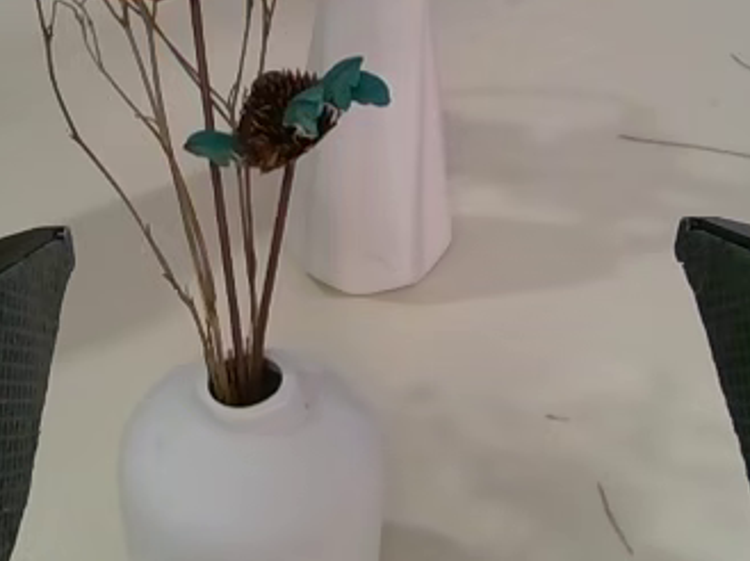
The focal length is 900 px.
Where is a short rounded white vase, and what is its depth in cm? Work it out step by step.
Location: (249, 505)
Opposite edges: (129, 544), (381, 523)
Span in the image = √((381 − 129)² + (544 − 523)²) = 253 px
Physical span ≈ 6.6 cm
Depth = focal length × physical span ÷ span in the image = 900 × 6.6 ÷ 253 = 23.5 cm
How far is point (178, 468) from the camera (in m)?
0.22
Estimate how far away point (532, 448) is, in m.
0.34
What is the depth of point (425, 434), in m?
0.35
